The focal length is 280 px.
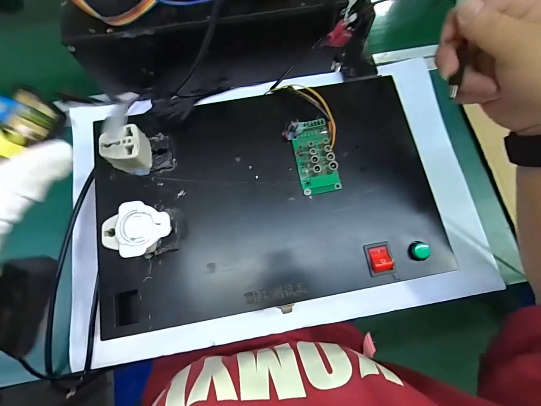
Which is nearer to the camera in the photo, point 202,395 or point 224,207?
point 202,395

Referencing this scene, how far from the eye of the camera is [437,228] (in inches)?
11.54

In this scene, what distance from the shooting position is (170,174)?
30.1cm

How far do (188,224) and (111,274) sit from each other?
8.5 centimetres

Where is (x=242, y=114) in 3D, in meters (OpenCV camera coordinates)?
(-0.034, -0.105, 0.340)

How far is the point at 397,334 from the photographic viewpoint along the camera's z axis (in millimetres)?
773

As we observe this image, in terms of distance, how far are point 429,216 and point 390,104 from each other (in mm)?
133

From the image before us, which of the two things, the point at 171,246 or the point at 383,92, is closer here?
the point at 171,246

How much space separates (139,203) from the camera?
0.830 ft

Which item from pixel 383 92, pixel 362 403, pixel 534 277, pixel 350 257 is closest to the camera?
pixel 362 403

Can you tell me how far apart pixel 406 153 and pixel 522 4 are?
0.485 feet

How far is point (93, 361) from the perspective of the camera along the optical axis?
301 millimetres

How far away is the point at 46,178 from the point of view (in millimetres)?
172

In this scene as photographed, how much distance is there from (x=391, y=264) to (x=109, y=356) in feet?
1.021

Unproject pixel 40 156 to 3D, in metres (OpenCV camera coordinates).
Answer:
(-0.135, -0.027, 0.167)

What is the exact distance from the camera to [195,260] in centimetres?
28.2

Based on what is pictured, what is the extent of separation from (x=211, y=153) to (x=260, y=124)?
6.9 centimetres

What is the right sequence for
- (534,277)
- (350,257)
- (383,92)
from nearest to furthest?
(350,257) → (383,92) → (534,277)

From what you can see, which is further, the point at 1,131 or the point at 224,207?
the point at 224,207

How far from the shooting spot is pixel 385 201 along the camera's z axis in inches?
11.83

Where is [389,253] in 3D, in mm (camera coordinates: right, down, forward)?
(117, 50, 281)

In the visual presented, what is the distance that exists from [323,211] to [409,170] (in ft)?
0.351

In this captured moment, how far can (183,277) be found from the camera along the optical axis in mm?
277
